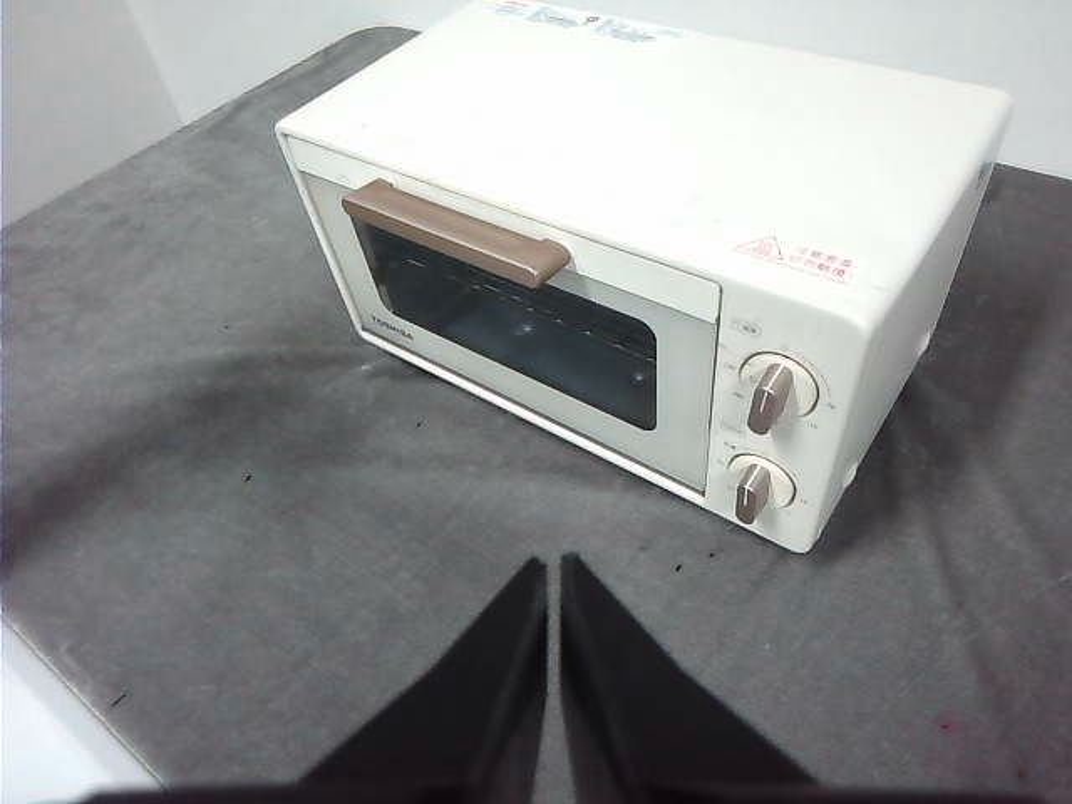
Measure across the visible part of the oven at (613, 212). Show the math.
Real size ≈ 26.8 cm
Endpoints: (515, 415), (700, 35)
Apparent size = √((700 - 515)² + (415 - 35)²) = 423 px
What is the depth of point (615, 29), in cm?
48.9
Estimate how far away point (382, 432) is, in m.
0.550
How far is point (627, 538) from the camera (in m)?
0.471
